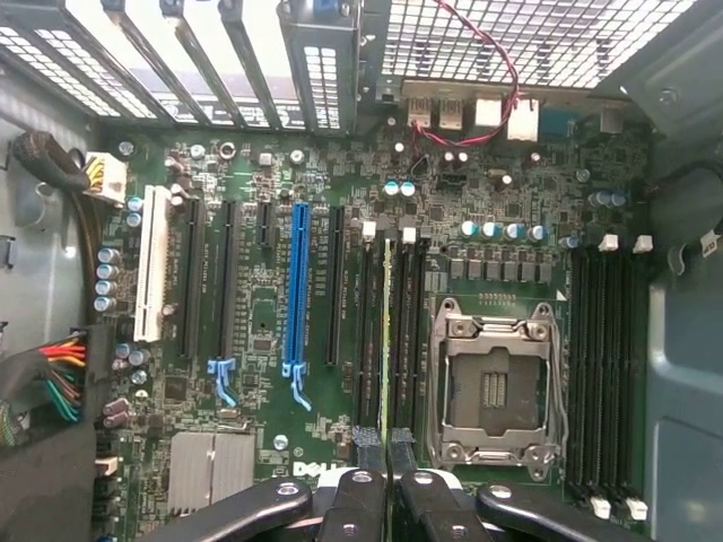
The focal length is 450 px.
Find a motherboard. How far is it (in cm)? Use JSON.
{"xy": [305, 290], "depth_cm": 25.5}
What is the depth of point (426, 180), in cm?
26.4
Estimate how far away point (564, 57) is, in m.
0.20
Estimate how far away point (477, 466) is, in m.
0.26
